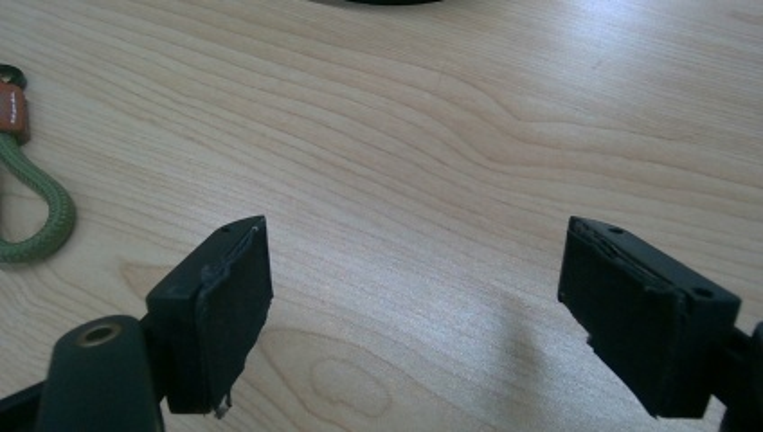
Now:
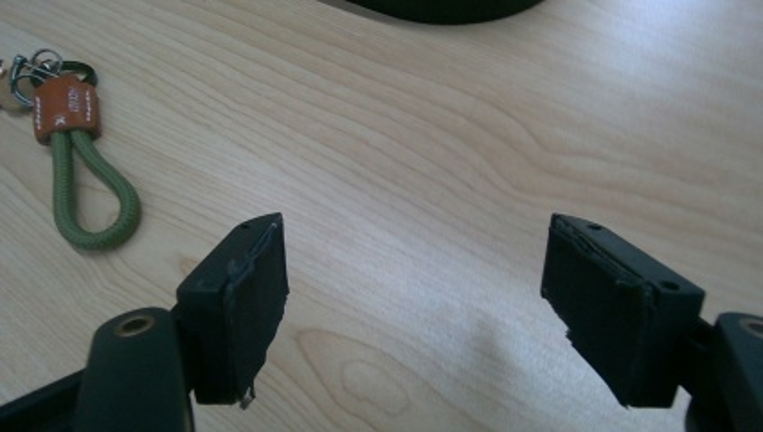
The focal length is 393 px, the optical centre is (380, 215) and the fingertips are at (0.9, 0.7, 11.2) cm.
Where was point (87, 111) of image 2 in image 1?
[12, 113]
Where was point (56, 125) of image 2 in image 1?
out of view
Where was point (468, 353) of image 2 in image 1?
[457, 339]
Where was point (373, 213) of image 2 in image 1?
[337, 197]
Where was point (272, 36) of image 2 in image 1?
[221, 27]
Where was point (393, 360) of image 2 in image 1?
[369, 355]
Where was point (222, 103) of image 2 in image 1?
[167, 97]
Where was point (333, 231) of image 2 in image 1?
[294, 219]
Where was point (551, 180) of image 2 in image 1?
[526, 148]
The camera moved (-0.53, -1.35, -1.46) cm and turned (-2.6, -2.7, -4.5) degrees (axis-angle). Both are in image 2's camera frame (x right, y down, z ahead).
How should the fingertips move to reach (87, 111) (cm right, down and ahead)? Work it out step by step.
Match in image 1: (12, 113)
Lens distortion: small
Without the rotation = (12, 113) rotated by (2.6, 2.7, 4.5) degrees = (50, 71)
Parallax in y = 71 − 111 = -40 px
Pixels from centre = 71 − 215 = -144 px
Depth = (focal length × move down − pixels from centre × move ahead) ÷ parallax = (393 × (-1.35) − (-144) × (-1.46)) ÷ (-40) = (-530.55 − 210.24) ÷ (-40) = -740.79 ÷ (-40) = 18.5 cm
Right of the camera ≈ -14.0 cm
Down from the camera ≈ -5.0 cm
From the fingertips = (right, down, depth) − fingertips = (-14.0, -5.0, 18.5) − (0.9, 0.7, 11.2) = (-14.9, -5.7, 7.3) cm
Between the fingers? no
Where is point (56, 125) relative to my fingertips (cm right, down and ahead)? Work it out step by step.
Match in image 1: out of view, so can't triangulate
Estimated depth ≈ 17.5 cm
Right of the camera ≈ -14.6 cm
Down from the camera ≈ -4.1 cm
From the fingertips = (right, down, depth) − fingertips = (-14.6, -4.1, 17.5) − (0.9, 0.7, 11.2) = (-15.5, -4.8, 6.3) cm
Between the fingers? no
